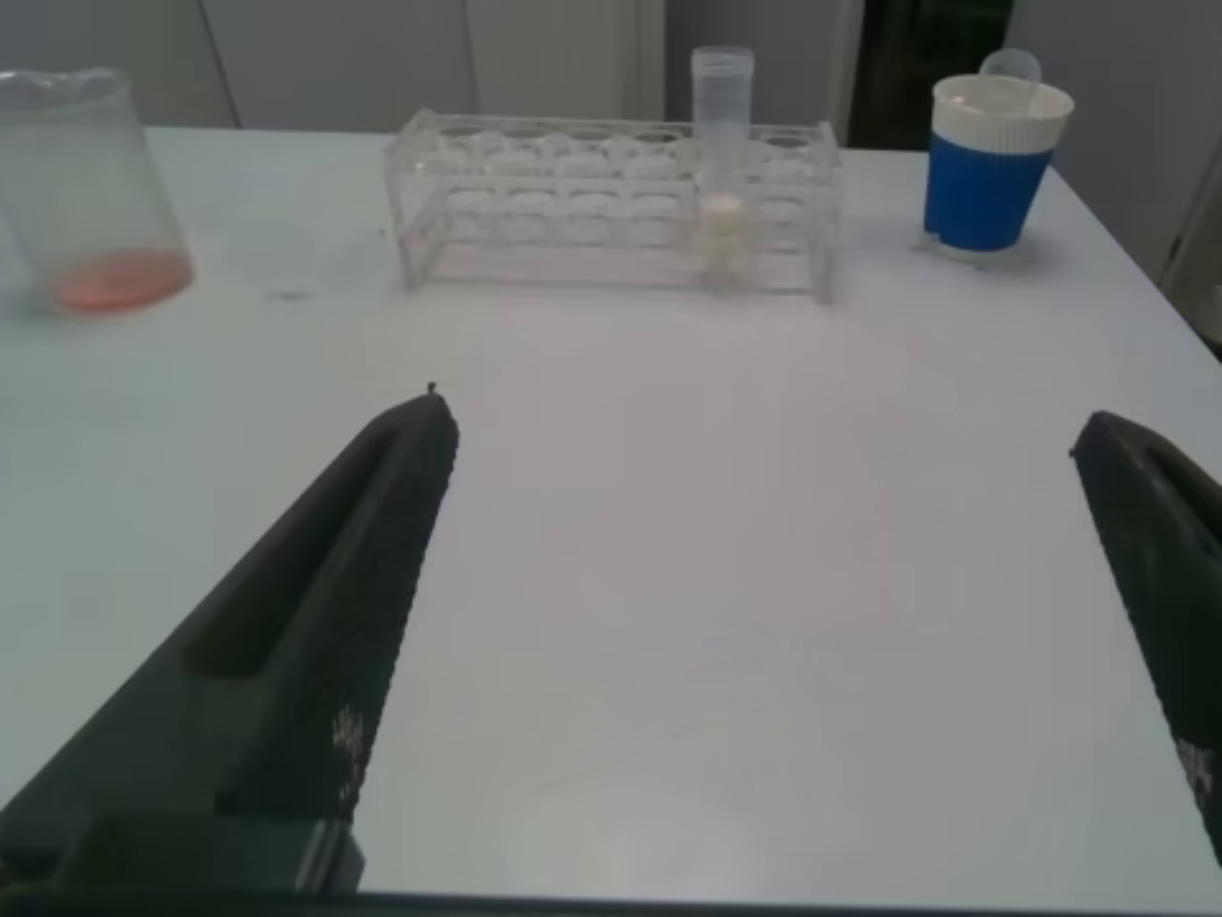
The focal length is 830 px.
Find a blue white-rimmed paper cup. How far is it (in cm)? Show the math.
Pixel: (989, 149)
Endpoints: (993, 250), (1004, 77)
Size in pixels = √((1004 − 993)² + (250 − 77)²) = 173 px
Real size ≈ 9.5 cm
Depth = focal length × real size / size in pixels = 830 × 9.5 / 173 = 45.6 cm
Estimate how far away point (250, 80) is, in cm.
129.1
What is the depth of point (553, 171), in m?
0.443
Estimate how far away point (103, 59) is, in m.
1.227
